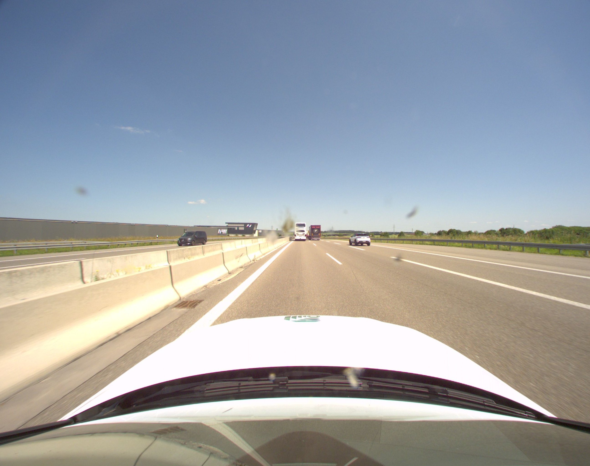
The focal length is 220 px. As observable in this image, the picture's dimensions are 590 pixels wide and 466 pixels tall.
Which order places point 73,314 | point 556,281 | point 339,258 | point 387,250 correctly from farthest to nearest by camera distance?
point 387,250 > point 339,258 > point 556,281 > point 73,314

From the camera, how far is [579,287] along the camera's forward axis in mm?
5826

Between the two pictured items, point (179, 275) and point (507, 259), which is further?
point (507, 259)

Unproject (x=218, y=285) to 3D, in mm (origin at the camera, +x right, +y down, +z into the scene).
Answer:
(-2374, 1578, 6519)

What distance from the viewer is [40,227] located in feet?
181

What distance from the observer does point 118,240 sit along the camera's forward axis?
31.9 meters

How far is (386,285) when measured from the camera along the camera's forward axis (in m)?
6.31

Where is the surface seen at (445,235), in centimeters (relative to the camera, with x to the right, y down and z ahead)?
(2001, 51, 3018)

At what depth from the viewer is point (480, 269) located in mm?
8833

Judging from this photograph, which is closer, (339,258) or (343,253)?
(339,258)

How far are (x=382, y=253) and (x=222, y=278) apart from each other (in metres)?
12.4

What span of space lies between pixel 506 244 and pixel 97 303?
79.4 feet

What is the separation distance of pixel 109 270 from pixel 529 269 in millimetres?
14468

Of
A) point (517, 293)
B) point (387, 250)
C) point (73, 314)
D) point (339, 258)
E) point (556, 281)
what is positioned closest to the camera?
point (73, 314)

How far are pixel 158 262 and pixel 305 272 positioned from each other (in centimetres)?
557

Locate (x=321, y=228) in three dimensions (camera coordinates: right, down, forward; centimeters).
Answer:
(564, -88, 5654)

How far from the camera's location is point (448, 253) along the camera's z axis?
51.8ft

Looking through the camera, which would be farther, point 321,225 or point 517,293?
point 321,225

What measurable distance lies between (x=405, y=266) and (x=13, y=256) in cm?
2637

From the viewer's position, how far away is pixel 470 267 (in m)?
9.21

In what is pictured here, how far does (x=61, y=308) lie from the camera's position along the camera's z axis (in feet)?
9.10

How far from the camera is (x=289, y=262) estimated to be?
468 inches

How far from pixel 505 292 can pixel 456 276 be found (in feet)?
6.88
